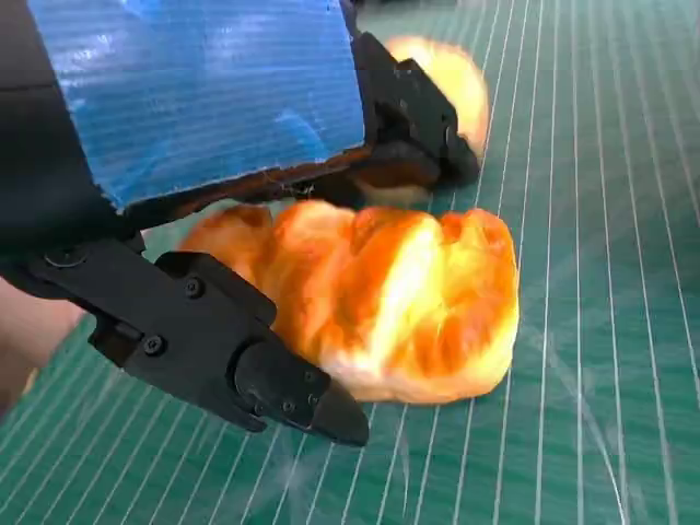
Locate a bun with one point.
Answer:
(448, 77)

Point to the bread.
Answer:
[383,296]

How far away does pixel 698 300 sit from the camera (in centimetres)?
14.0
